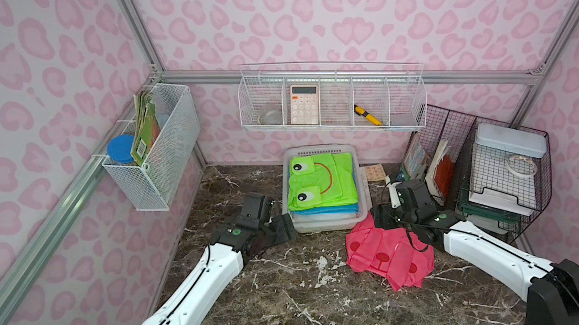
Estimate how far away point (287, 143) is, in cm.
120.3
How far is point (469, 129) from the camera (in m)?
1.069
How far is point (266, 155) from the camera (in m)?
1.250
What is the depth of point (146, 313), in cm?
91.2
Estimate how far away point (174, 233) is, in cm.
107.4
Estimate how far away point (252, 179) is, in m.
1.191
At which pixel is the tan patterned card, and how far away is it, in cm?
(374, 173), 119.1 cm
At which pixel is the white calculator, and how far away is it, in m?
(304, 107), 0.959 m
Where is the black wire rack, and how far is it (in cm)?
(498, 173), 91.4 cm
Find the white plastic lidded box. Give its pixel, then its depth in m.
(499, 179), 0.898 m
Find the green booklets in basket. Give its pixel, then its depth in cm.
(148, 125), 74.3 cm
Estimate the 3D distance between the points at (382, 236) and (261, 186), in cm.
49.5
